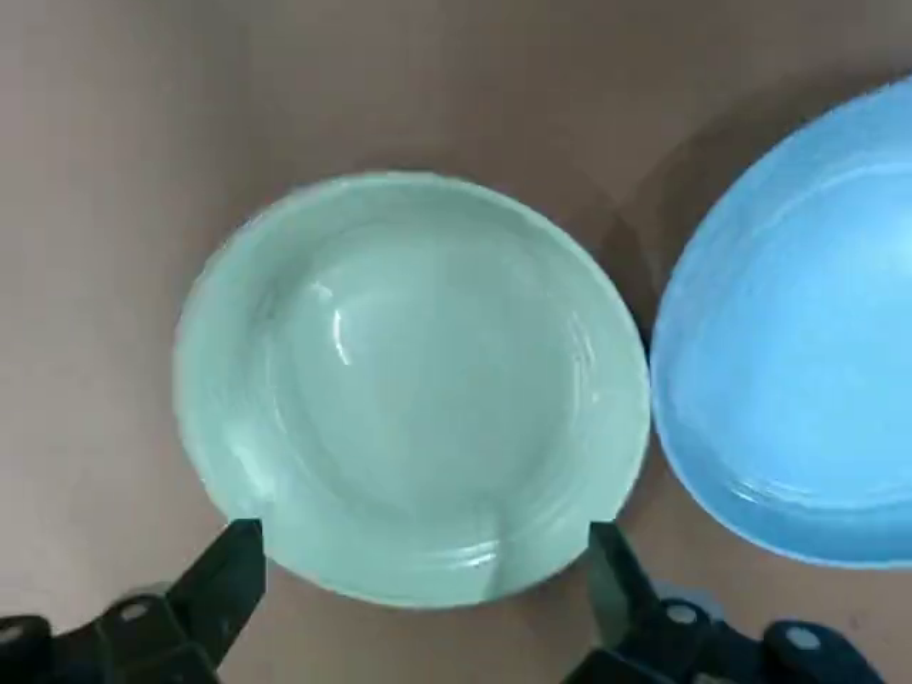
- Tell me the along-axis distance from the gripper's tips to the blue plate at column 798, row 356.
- 10 centimetres.
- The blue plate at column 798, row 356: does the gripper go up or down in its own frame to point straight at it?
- Up.
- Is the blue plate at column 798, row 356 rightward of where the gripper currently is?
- Yes.
